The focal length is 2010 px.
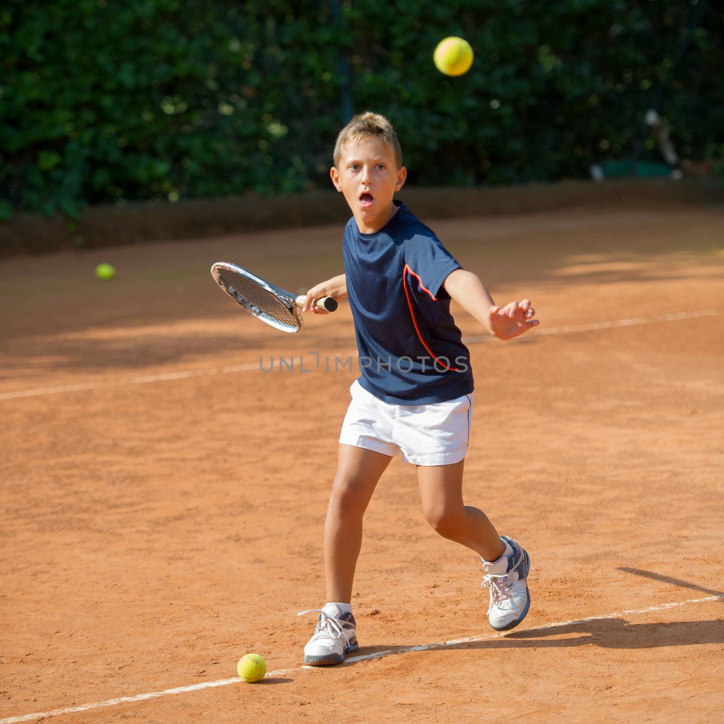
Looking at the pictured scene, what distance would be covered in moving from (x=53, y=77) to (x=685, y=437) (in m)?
17.9

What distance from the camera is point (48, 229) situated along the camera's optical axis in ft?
83.7

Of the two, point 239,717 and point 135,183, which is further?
point 135,183

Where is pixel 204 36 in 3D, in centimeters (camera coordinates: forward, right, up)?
(2847, -223, 461)

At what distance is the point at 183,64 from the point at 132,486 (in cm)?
1914

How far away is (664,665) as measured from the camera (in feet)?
18.4

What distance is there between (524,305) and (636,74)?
29755 millimetres

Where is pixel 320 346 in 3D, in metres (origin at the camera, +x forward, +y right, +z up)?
(14.52, -0.30, 0.11)

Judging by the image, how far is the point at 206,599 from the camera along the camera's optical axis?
6.87 m

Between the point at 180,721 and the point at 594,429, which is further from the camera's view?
the point at 594,429

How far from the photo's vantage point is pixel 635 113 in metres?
33.8

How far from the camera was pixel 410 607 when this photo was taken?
668 cm

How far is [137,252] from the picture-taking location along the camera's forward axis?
992 inches

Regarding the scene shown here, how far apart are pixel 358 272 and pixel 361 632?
1166 mm

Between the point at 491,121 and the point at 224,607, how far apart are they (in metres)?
25.7

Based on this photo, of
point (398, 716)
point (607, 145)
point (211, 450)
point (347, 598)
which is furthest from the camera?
point (607, 145)

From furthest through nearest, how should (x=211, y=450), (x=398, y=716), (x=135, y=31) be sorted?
(x=135, y=31) > (x=211, y=450) > (x=398, y=716)

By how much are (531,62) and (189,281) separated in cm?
1291

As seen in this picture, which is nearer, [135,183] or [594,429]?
[594,429]

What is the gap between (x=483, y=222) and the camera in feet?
95.8

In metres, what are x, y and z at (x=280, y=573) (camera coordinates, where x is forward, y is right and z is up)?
(7.28, -0.29, -0.77)

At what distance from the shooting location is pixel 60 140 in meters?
27.2

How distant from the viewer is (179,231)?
27.2m
